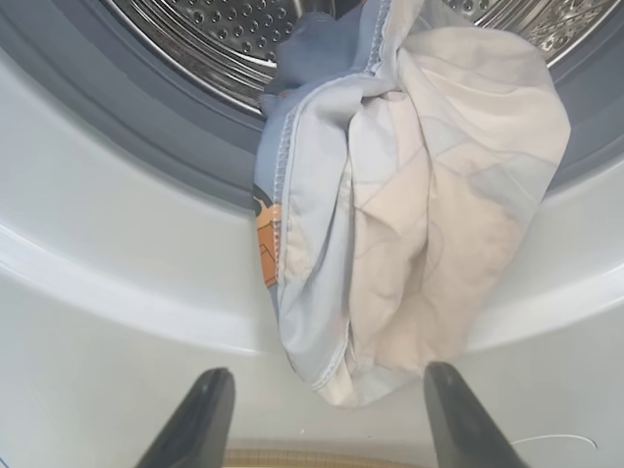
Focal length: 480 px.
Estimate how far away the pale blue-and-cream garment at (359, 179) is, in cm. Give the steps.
Physical span ≈ 11.9 cm
Opposite edges: (265, 127), (509, 262)
Span in the image = √((509 − 265)² + (262 − 127)²) = 279 px
Distance from the camera = focal length × physical span ÷ span in the image = 480 × 11.9 ÷ 279 = 20.5 cm
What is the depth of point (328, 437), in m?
0.318
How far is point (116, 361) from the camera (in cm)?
24.8
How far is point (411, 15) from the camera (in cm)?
21.8
